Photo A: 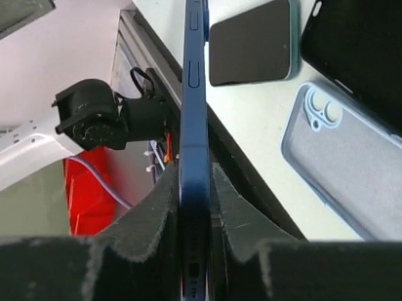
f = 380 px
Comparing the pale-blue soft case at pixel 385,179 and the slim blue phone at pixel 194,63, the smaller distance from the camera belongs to the slim blue phone.
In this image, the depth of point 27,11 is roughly 9.3 inches.
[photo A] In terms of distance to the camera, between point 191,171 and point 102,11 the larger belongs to point 102,11.
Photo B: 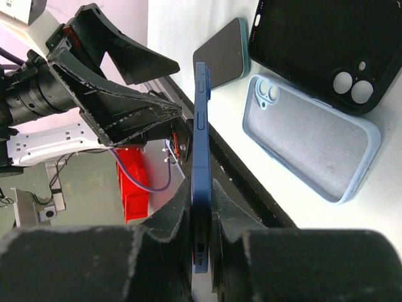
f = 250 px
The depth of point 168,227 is 2.9 inches.
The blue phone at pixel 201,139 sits 4.8 inches from the camera.
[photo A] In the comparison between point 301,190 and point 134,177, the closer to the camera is point 301,190.
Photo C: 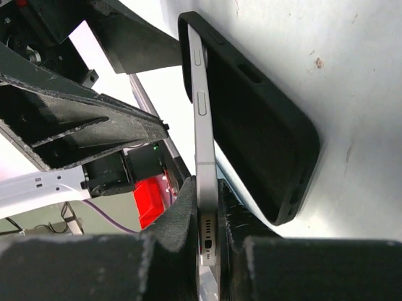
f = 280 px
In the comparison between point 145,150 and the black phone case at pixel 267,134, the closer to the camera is the black phone case at pixel 267,134.
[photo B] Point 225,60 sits 12.7 inches from the camera.
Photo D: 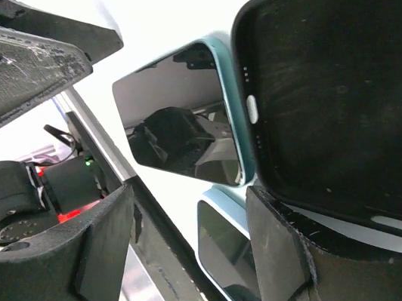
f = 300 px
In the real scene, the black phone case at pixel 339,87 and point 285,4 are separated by 1.2 inches, point to point.
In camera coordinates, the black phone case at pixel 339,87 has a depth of 3.6 inches.
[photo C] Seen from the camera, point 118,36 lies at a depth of 9.2 inches.
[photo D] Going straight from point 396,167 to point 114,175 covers 12.0 inches.
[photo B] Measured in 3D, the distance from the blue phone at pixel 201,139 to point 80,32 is 8.7 inches.
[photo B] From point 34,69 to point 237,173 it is 11.0 inches.
